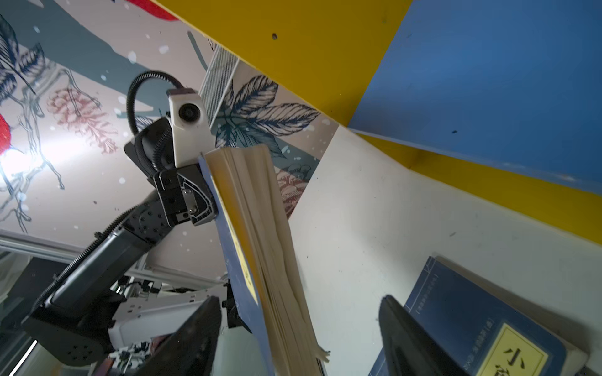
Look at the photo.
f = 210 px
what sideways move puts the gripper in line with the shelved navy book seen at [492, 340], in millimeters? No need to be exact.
173 mm to the right.
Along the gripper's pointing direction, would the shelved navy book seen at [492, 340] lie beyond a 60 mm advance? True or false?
False.
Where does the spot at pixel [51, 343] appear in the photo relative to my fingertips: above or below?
Below.
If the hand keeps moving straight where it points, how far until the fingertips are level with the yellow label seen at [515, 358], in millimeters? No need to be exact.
Roughly 30 mm.
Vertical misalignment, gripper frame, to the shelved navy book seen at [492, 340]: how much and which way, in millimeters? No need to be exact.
113 mm down.
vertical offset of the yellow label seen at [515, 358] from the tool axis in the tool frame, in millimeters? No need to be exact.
107 mm down.
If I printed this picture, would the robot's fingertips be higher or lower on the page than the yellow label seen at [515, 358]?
Higher.
